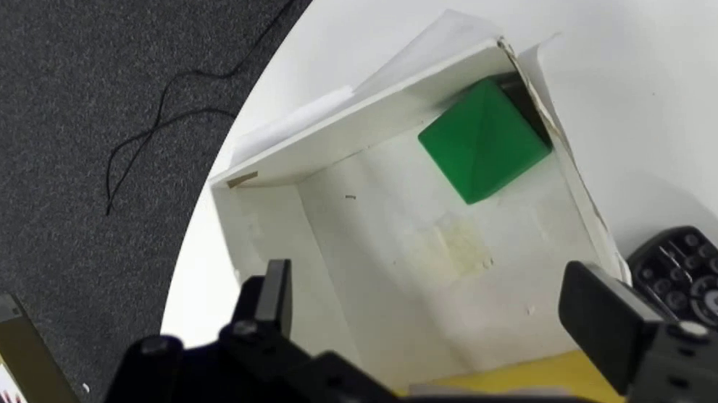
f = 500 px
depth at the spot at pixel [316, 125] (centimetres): 25
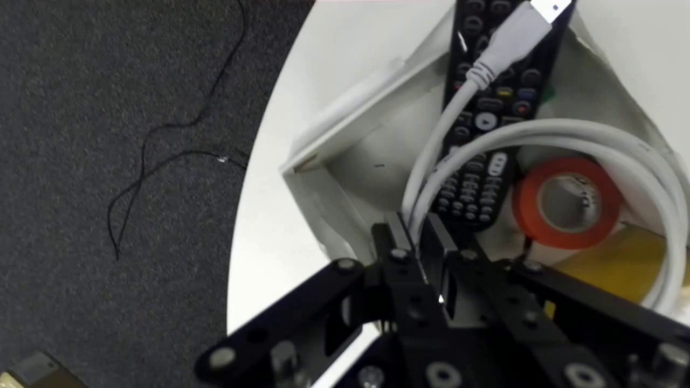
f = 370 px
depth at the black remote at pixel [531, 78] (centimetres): 19
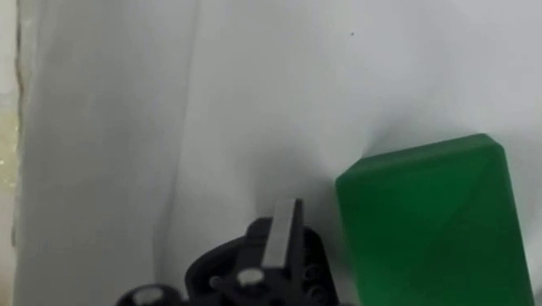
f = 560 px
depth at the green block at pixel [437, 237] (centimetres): 17
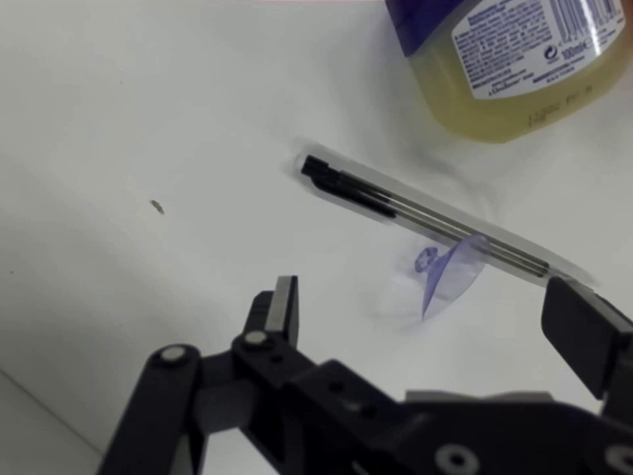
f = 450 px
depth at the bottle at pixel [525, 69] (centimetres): 14
